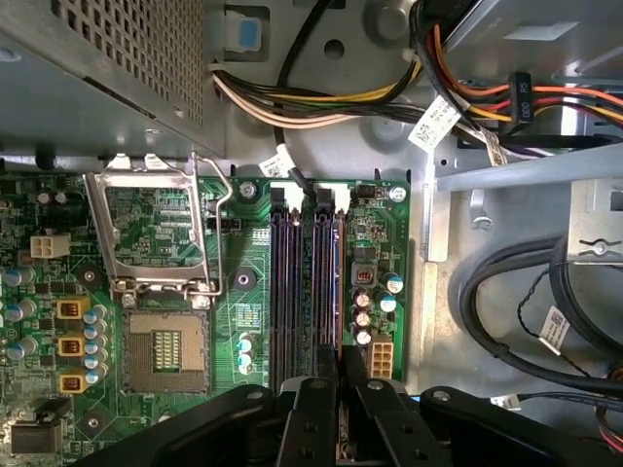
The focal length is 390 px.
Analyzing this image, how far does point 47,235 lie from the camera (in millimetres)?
173

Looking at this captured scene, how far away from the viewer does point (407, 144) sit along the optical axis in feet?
0.638

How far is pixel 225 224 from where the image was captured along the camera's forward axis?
179 millimetres

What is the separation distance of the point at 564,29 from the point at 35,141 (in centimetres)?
19.1

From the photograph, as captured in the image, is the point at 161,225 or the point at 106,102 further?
the point at 161,225

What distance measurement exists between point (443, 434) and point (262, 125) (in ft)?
0.496

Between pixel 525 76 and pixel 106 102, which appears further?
pixel 525 76

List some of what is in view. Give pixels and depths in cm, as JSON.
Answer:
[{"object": "open processor socket", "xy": [166, 351], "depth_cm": 18.8}, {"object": "ram", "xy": [340, 282], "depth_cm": 17.3}]

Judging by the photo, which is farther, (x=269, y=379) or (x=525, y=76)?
(x=269, y=379)

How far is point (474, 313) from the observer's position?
203 mm

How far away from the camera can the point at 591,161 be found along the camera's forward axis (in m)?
0.086

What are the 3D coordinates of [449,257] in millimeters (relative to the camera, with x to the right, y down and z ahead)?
(73, 10, 204)

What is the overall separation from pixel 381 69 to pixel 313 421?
0.165 meters

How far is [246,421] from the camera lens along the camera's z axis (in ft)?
0.308

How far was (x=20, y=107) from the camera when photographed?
0.088m

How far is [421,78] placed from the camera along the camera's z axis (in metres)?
0.178

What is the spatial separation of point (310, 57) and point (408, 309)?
0.137m

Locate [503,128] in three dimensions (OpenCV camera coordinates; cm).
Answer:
(8.3, -4.7, 16.5)
